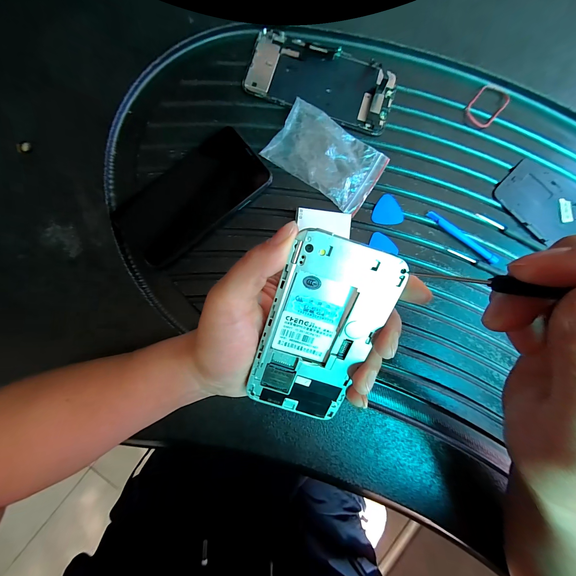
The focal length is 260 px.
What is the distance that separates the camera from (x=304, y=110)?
0.245 metres

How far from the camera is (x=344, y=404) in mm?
245

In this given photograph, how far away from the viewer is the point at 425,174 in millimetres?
264

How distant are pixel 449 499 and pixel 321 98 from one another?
15.92 inches

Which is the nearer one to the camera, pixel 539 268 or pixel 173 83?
pixel 539 268

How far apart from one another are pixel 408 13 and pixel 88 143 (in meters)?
0.357

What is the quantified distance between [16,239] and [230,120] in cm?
23.3

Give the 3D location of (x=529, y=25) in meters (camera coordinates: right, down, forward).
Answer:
(0.256, -0.278, 0.274)

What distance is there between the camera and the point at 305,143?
0.245 meters

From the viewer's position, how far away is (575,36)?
27.6 centimetres

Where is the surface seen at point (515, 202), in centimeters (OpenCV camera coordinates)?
(23.3, -8.8, 26.5)

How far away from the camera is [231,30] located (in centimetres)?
26.3

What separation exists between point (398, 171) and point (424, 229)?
0.065 metres

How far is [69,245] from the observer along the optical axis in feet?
0.791

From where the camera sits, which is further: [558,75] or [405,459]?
[558,75]

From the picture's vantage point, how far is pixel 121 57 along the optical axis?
0.255 meters

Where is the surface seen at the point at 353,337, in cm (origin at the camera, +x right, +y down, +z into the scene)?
(3.7, 2.8, 14.6)

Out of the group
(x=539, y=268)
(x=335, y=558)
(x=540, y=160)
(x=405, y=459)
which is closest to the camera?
(x=539, y=268)

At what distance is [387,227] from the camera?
0.258 metres

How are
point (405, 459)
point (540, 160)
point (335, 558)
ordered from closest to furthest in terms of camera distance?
1. point (405, 459)
2. point (540, 160)
3. point (335, 558)

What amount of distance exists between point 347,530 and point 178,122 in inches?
20.27

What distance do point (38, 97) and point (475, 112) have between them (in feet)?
1.435

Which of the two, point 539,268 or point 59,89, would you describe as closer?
point 539,268
